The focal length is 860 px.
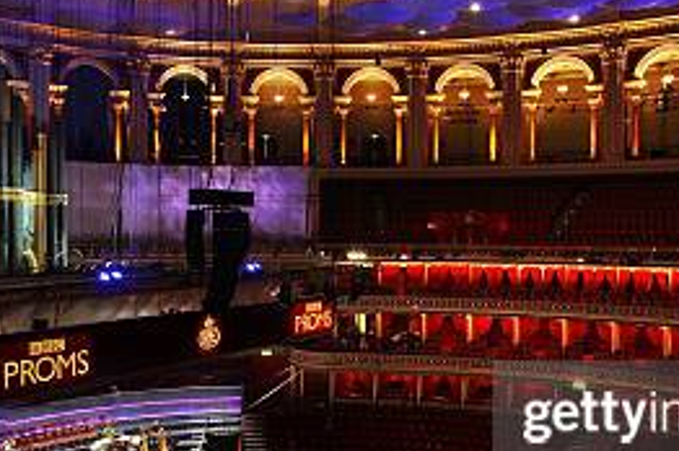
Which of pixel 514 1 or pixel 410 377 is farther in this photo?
pixel 410 377

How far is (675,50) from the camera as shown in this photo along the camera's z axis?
3347 cm

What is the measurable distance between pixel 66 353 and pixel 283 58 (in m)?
23.5

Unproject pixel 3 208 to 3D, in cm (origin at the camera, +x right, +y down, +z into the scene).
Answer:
(-1100, -53, 2836)

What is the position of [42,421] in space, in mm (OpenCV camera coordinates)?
(-9353, 6193, 26971)

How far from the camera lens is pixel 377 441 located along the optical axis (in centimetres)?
2952

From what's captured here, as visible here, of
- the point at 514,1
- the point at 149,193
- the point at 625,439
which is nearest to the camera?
the point at 514,1

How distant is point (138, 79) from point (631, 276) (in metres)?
20.5

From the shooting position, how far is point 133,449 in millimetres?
28060

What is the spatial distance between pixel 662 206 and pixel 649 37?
6515 millimetres

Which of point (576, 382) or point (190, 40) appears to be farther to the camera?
point (190, 40)

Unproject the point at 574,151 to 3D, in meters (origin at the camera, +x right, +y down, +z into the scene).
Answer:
(10.12, -3.15, 37.05)

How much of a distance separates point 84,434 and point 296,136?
16322mm

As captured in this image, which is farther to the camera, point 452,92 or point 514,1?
point 452,92

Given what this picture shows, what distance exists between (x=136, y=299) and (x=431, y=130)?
56.3 ft

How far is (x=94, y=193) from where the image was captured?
32605 millimetres

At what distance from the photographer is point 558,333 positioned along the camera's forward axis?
3256 cm

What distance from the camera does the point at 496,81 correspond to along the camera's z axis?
121ft

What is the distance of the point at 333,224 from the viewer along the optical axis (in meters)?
36.4

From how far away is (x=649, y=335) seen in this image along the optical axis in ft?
101

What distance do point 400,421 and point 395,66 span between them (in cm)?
1529

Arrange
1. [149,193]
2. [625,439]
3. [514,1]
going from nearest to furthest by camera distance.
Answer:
[514,1] < [625,439] < [149,193]

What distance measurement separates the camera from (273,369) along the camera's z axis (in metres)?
32.8
